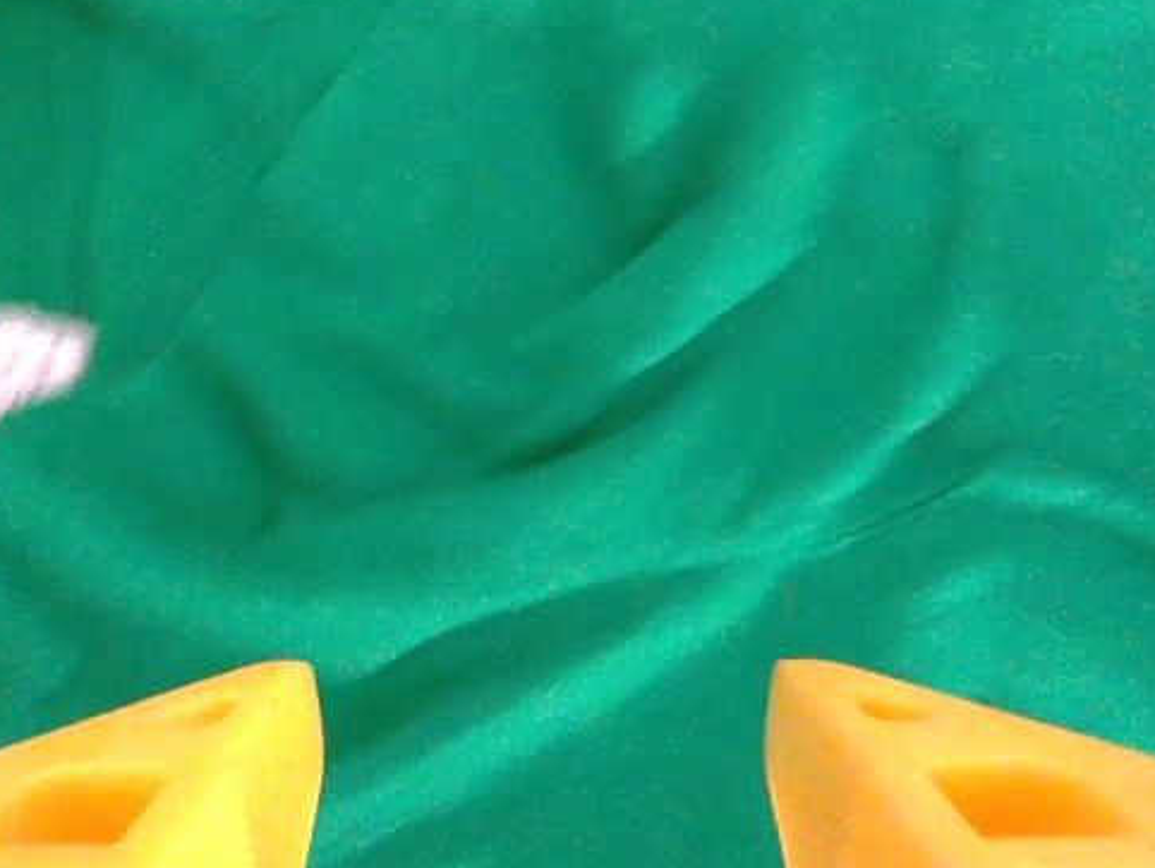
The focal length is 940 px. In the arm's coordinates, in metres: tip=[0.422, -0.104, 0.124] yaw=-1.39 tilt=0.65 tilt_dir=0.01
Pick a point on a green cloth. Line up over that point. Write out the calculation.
Green cloth: pixel (657, 238)
Spot straight below the gripper: (479, 621)
Gap right in the picture ≈ 0.038 m
Gap up in the picture ≈ 0.078 m
Picture right, in the arm's axes = (cos(yaw), sin(yaw)) = (cos(-1.39), sin(-1.39)) = (0.180, -0.984)
Picture up, in the arm's axes = (-sin(yaw), cos(yaw)) = (0.984, 0.180)
Move = gap right · picture right + gap up · picture up = 0.038 · (0.180, -0.984) + 0.078 · (0.984, 0.180) = (0.084, -0.023) m
Goal = tip + move = (0.422, -0.104) + (0.084, -0.023) = (0.506, -0.127) m
Length of the move = √(0.084² + (-0.023)²) = 0.087 m
Lined up already (within 0.02 m)? 0.087 ≥ 0.02, so no
